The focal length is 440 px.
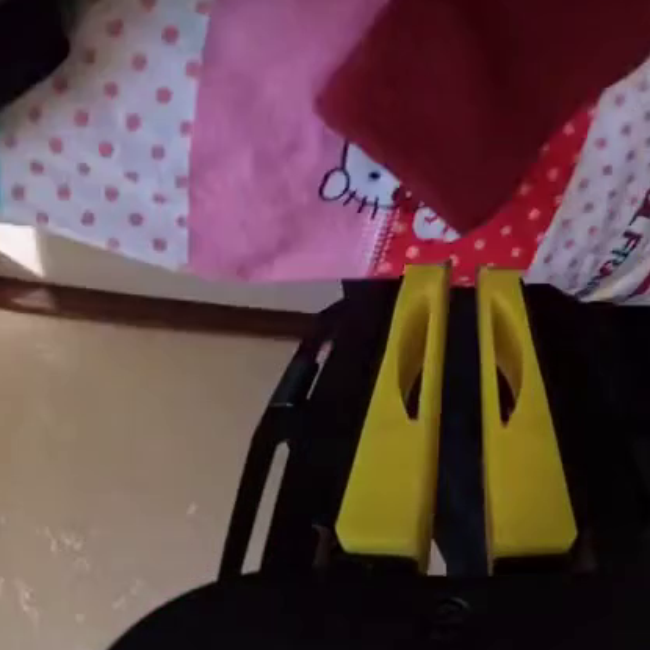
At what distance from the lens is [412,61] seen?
164 millimetres

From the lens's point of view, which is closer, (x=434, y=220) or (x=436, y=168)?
(x=436, y=168)

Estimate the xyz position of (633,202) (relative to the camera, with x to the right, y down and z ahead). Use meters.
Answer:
(0.206, -0.083, 0.241)

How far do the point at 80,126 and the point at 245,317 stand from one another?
95.8cm

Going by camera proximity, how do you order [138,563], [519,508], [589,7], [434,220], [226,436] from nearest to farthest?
[519,508]
[589,7]
[434,220]
[138,563]
[226,436]

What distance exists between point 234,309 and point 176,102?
38.22 inches

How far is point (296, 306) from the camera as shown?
1.155m

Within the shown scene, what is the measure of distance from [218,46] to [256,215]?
3.53 inches

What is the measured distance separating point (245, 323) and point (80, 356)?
15.85 inches

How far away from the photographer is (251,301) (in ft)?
3.686

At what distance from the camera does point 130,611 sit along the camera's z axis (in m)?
0.625

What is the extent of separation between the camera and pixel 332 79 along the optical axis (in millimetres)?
185

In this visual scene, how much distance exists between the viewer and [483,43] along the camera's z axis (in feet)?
0.522

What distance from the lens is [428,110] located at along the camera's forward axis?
17.3 centimetres

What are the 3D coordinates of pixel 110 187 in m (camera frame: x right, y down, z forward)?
(-0.113, -0.065, 0.213)

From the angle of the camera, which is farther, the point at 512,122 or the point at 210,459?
the point at 210,459

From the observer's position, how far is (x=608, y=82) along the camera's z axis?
18.0cm

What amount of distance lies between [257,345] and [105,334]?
0.366 meters

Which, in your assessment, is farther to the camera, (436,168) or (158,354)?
(158,354)

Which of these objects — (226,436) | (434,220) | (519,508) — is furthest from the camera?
(226,436)

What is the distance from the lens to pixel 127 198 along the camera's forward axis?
0.219 meters

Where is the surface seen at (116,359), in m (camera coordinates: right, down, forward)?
(-0.469, 0.081, 0.965)

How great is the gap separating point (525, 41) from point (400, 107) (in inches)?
2.74
